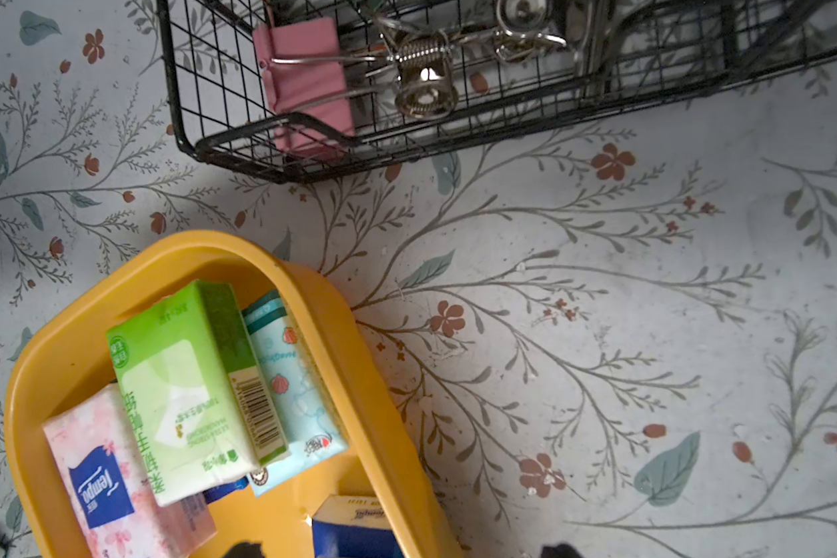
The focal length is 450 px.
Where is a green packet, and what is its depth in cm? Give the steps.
Location: (196, 401)
Edge pixels: (160, 301), (225, 482)
Span in pixels = √((225 − 160)² + (482 − 301)²) = 192 px
Physical span ≈ 7.2 cm
Distance = focal length × physical span / span in pixels = 450 × 7.2 / 192 = 16.9 cm
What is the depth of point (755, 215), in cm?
17.4
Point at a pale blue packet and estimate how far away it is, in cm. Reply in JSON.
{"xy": [303, 404], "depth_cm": 20.1}
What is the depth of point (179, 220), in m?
0.252
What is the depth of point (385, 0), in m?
0.201
